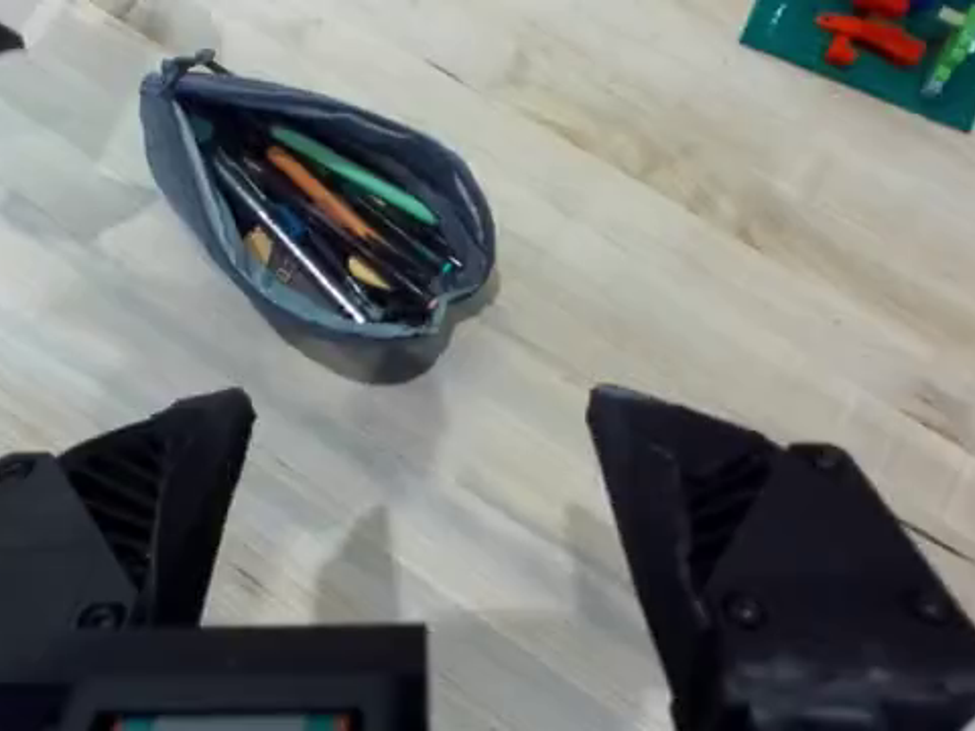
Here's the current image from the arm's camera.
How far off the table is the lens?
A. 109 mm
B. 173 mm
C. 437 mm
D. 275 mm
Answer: C. 437 mm
